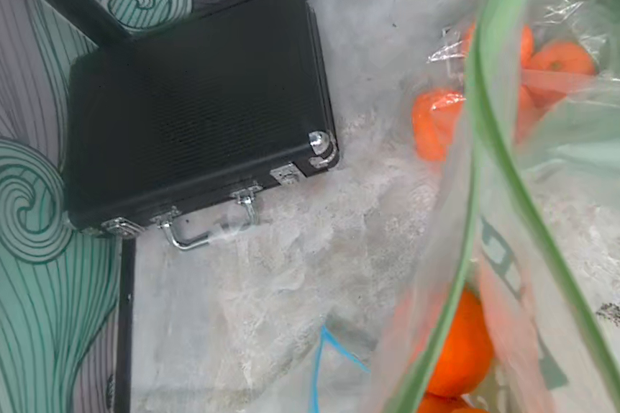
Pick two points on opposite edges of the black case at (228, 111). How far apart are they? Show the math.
True size ≈ 30.7 cm
Edge pixels: (64, 169), (325, 78)
Size in the image = √((325 − 64)² + (169 − 78)²) = 276 px
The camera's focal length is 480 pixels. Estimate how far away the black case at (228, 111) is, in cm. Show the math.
Distance from the camera = focal length × true size / size in the image = 480 × 30.7 / 276 = 53.4 cm
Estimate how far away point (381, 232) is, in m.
0.490
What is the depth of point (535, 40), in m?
0.454
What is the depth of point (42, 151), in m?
0.537
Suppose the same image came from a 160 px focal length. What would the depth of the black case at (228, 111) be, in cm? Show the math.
Distance from the camera = focal length × true size / size in the image = 160 × 30.7 / 276 = 17.8 cm
